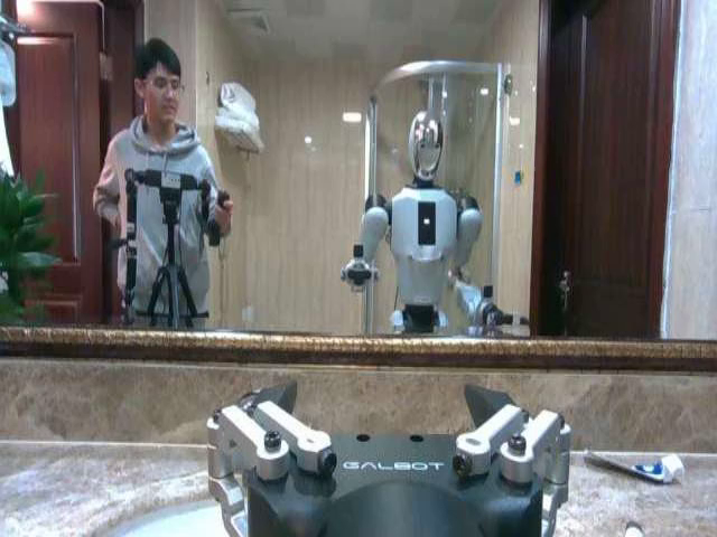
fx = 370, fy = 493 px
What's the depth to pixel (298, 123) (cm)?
approx. 254.7 centimetres

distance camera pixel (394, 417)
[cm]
approx. 44.0 centimetres

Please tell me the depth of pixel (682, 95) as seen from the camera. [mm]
approx. 606 millimetres

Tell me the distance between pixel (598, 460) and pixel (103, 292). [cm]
approx. 176.6 centimetres

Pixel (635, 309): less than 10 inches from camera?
no

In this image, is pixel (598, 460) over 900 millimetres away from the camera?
no

